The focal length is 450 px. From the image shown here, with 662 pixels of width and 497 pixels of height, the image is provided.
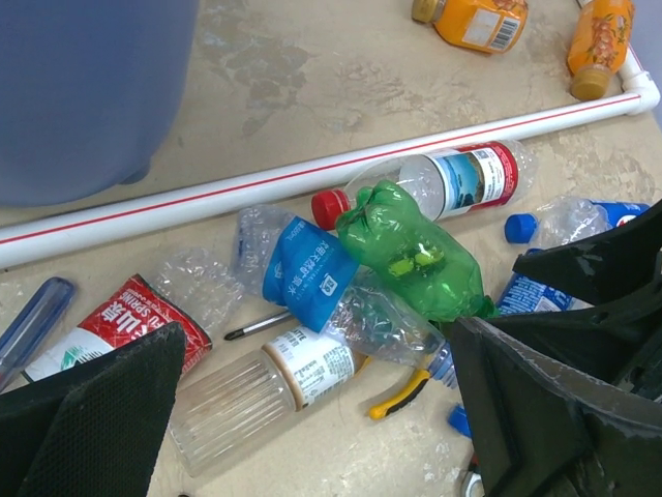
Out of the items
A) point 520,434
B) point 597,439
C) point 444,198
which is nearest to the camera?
point 597,439

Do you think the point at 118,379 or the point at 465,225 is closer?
the point at 118,379

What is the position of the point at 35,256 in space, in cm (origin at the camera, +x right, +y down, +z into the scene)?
(-19.5, 0.5, 30.0)

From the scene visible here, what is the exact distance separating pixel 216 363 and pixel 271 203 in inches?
5.35

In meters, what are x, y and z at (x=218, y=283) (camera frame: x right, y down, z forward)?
(-0.079, 0.024, 0.317)

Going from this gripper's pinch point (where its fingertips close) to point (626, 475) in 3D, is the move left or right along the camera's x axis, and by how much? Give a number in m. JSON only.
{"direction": "right", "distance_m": 0.041}

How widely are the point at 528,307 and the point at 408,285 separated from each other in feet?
0.381

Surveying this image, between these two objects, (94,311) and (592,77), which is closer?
(94,311)

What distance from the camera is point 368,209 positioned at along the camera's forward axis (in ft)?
1.027

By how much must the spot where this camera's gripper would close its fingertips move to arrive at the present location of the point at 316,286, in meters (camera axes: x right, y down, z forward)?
(-0.009, 0.001, 0.165)

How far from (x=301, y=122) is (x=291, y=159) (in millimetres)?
40

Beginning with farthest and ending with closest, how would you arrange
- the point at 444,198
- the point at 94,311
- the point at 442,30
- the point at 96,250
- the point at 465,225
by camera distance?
the point at 442,30 → the point at 465,225 → the point at 444,198 → the point at 96,250 → the point at 94,311

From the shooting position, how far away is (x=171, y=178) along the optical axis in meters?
0.360

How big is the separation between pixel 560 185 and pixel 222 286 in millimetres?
403

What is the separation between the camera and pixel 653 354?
218mm

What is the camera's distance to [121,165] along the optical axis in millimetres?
301

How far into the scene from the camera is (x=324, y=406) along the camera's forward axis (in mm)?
351

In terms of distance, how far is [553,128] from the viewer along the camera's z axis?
0.503 m

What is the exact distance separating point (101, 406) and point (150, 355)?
0.076ft

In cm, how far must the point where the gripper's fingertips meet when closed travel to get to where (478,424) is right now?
5.5

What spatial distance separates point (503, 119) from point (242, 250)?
1.062 feet

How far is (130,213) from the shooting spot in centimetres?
31.9

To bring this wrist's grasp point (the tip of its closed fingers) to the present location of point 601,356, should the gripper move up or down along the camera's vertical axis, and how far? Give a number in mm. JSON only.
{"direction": "down", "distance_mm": 35}

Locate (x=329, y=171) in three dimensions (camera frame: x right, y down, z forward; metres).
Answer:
(-0.001, -0.065, 0.379)

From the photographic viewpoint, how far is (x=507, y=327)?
0.271 meters

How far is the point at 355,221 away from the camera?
317 millimetres
